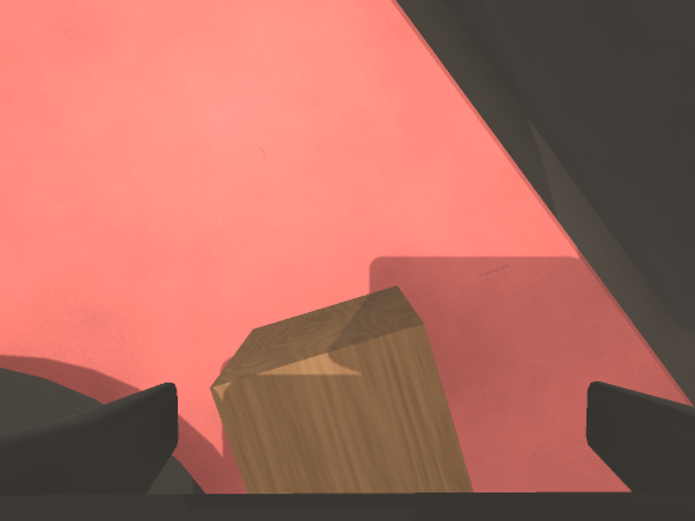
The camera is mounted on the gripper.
Operator: Can you tell how far the cube located at [341, 403] is from the camera? I need it in cm.
Robot: roughly 10.6cm
Operator: I want to know how far the spot at pixel [228, 159] is from the camera. I need it in cm.
Robot: roughly 15.0cm
Operator: Tell me the distance from the viewpoint to the spot at pixel [485, 26]. I need it in cm.
Robot: roughly 68.0cm
Operator: Work out how far the spot at pixel [6, 404] is from the camera's viewpoint. I need it in cm.
Robot: roughly 14.3cm
Operator: Which one's further back, the spot at pixel [71, 153] or the spot at pixel [638, 267]?
Robot: the spot at pixel [638, 267]
Operator: Tell me the distance from the viewpoint to the spot at pixel [152, 143]. I need it in cm.
Robot: roughly 14.9cm
Operator: Work out how far the spot at pixel [527, 468] is from the camera's viewpoint. I need it in cm.
Robot: roughly 16.3cm
Operator: Not the pixel distance, the real one: how far is the cube located at [341, 403] from the spot at pixel [152, 143]? I need it in cm.
Robot: roughly 10.3cm
